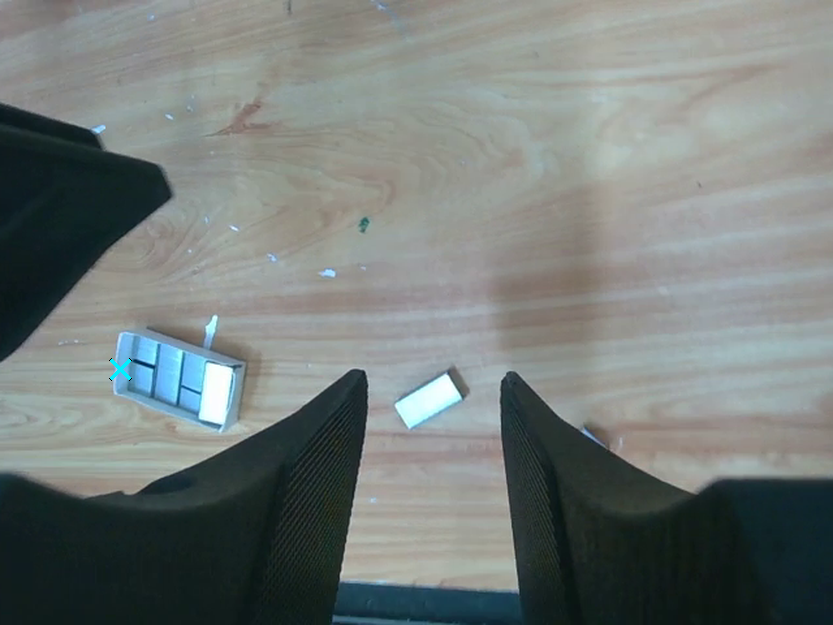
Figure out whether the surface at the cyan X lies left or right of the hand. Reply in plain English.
Left for the surface at the cyan X.
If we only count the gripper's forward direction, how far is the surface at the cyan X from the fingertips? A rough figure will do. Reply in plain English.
The surface at the cyan X is 6 cm ahead.
